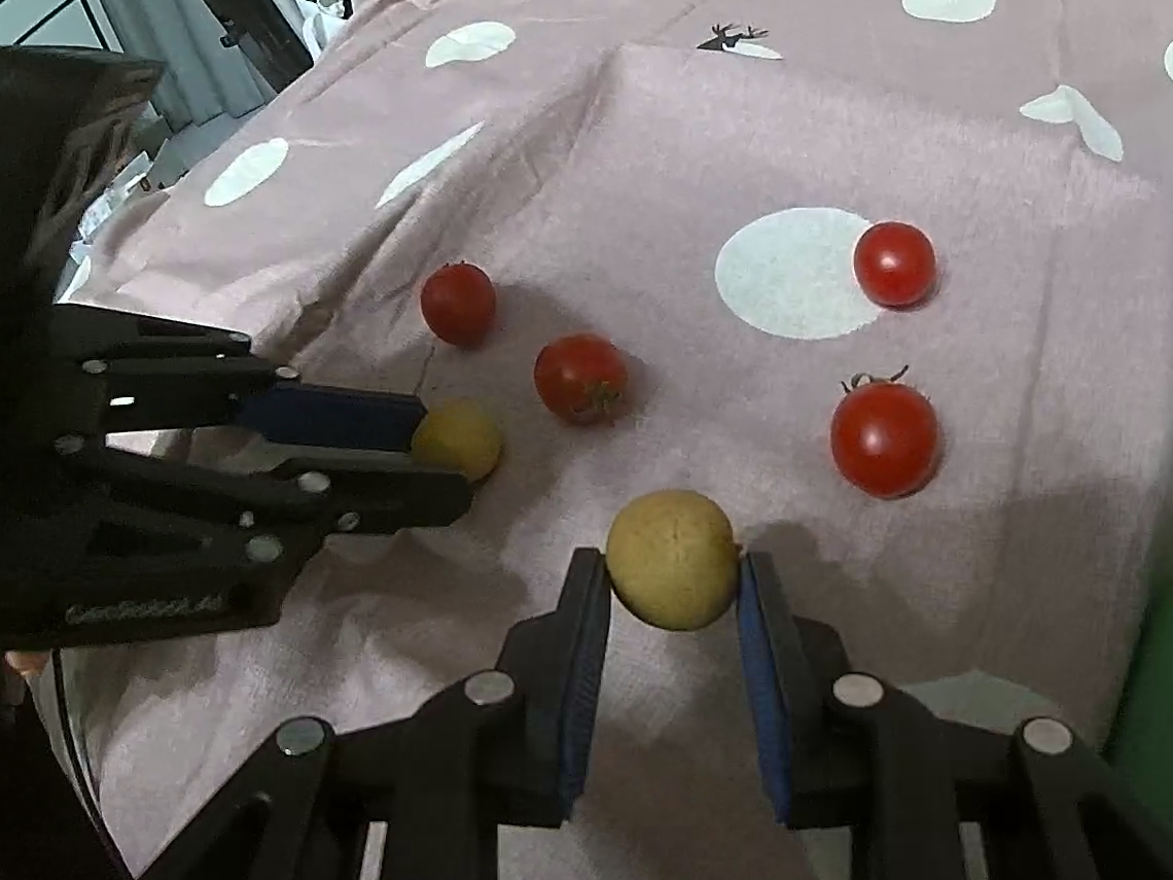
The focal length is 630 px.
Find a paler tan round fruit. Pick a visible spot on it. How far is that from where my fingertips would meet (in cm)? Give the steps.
Where the fingertips would meet: pixel (684, 583), depth: about 12.9 cm
Paler tan round fruit: pixel (672, 554), depth: about 10.9 cm
Ahead = object depth - fingertip depth = 10.9 - 12.9 = -2.0 cm
Right of the fingertips: about -0.2 cm
Down from the fingertips: about -1.1 cm
Straight-line distance = sqrt(ahead^2 + right^2 + down^2) = sqrt((-2.0)^2 + (-0.2)^2 + (-1.1)^2) = 2.3 cm
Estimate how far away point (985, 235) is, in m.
0.22
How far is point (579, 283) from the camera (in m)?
0.23
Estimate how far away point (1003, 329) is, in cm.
18.8
